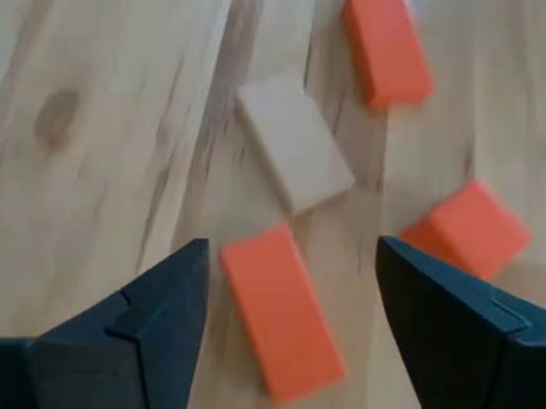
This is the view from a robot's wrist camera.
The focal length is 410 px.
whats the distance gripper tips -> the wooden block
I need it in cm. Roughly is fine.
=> Approx. 8 cm
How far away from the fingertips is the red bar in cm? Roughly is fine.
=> Approx. 5 cm
